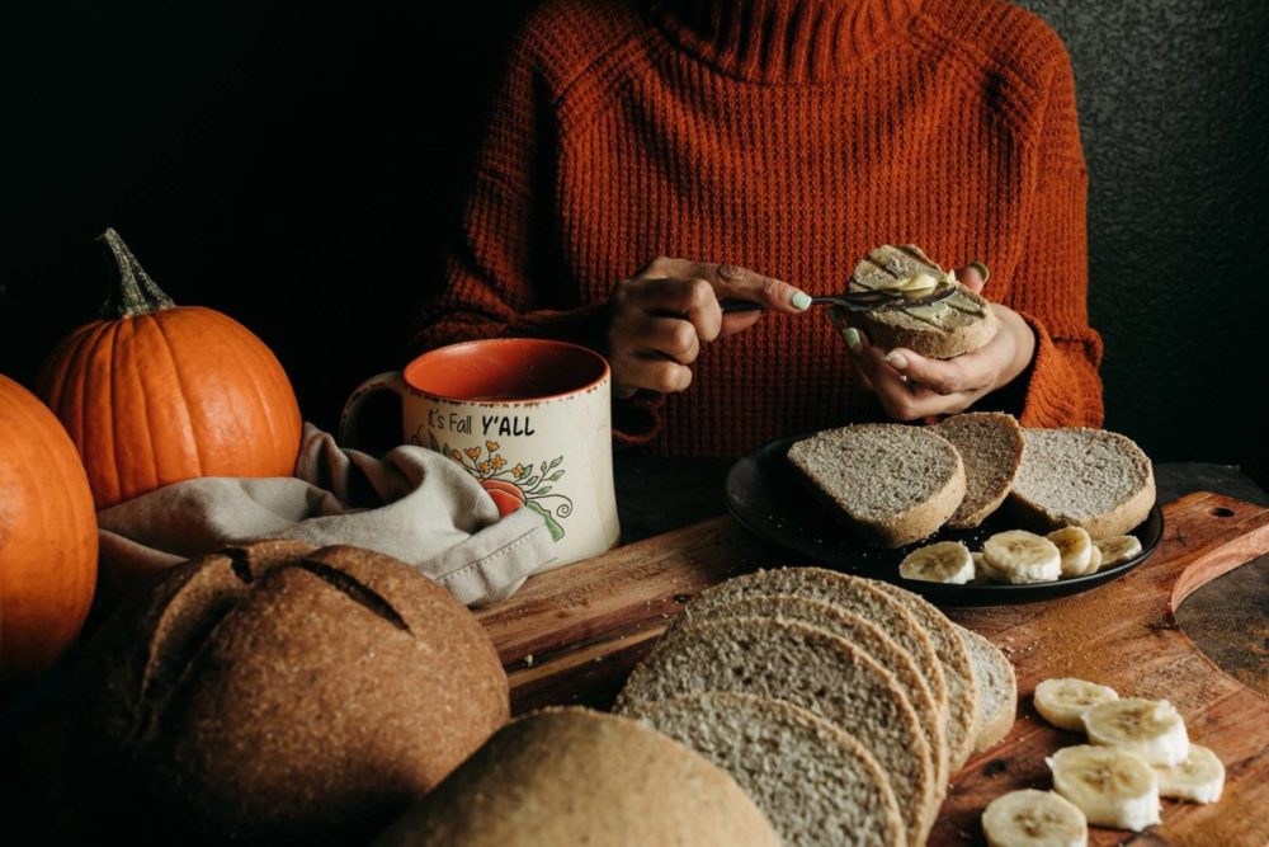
please estimate depth for the ceramic mug at [517, 429]
Give it in cm. Leave out the unit.

76.5

Give me the direct distance from the black plate at [841, 550] to the small orange pumpkin at [169, 393]. Give it in cm. Leave out the unit.

35.2

Seen from the camera, which is farther off, the point at [70, 172] or the black plate at [841, 550]?

point at [70, 172]

the depth at the beige linen cloth at [338, 512] in cm? Leave out the unit.

80.2

what is distance of the small orange pumpkin at [169, 393] to the camera
Give it in cm. Leave out the unit.

80.8

Report the depth value at the point at [847, 668]. Give it in cm. Leave out the unit.

66.5

Camera distance of the point at [534, 450] in cm? Leave out the unit.

77.1

Looking at this photo, what's the depth of the point at [1194, 24] in cm? Leave out the unit.

121.4

